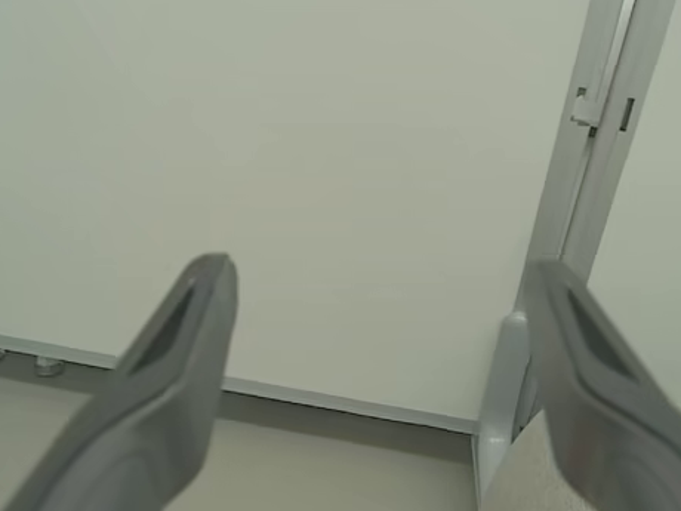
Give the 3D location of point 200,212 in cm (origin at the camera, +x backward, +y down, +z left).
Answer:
(-82.5, -4.9, 15.8)

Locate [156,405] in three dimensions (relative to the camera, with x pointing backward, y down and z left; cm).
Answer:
(-8.5, 1.7, 2.1)

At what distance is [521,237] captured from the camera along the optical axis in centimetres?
79.5

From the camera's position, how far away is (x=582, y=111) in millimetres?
736

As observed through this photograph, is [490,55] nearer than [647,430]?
No

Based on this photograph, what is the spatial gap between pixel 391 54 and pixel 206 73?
0.197 metres

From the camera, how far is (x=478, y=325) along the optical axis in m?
0.841

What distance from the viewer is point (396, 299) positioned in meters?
0.840

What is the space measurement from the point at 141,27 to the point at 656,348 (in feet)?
2.190

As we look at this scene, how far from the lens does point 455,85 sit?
0.739 metres

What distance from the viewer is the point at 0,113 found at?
80.2cm

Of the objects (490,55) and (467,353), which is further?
(467,353)

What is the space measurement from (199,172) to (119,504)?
753 millimetres

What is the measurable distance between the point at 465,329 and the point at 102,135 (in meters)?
0.465

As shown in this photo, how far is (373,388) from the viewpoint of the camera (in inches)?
35.01

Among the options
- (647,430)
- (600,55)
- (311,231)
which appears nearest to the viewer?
(647,430)

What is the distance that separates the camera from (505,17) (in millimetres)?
707

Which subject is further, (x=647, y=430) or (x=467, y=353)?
(x=467, y=353)

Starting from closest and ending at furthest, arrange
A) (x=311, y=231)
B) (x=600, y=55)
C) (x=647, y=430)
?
1. (x=647, y=430)
2. (x=600, y=55)
3. (x=311, y=231)

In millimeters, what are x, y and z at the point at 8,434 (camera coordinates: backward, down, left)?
(-875, 213, 394)

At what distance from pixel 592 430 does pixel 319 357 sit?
0.806 metres

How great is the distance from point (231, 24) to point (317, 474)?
1.718 feet

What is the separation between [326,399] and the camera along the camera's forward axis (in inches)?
35.43
